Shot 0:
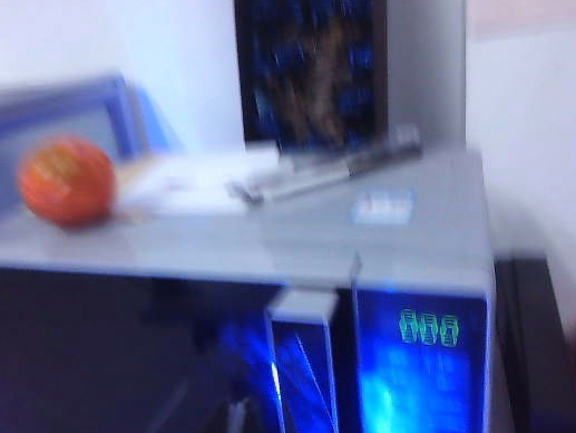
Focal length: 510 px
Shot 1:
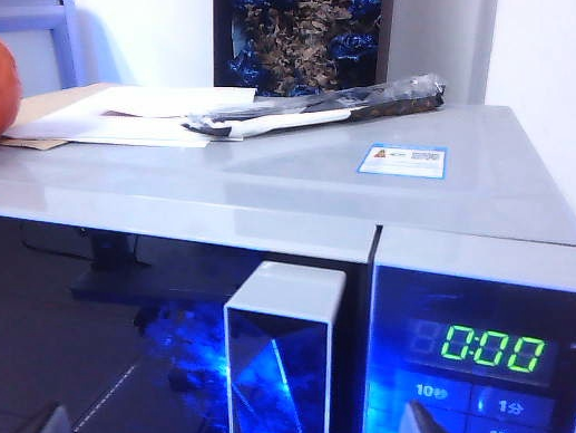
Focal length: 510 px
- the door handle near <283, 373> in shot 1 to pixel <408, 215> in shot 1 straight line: 8.9 centimetres.
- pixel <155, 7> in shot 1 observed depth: 78.3 centimetres.
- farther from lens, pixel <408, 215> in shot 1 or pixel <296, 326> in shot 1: Pixel <408, 215> in shot 1.
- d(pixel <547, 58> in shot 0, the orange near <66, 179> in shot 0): 54.8 centimetres.
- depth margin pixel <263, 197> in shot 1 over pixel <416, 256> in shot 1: 5.3 centimetres.
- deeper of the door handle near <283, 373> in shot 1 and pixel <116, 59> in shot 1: Pixel <116, 59> in shot 1.
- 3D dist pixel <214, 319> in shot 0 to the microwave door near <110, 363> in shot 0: 11.1 centimetres.
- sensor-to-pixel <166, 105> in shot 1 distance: 42.9 centimetres.
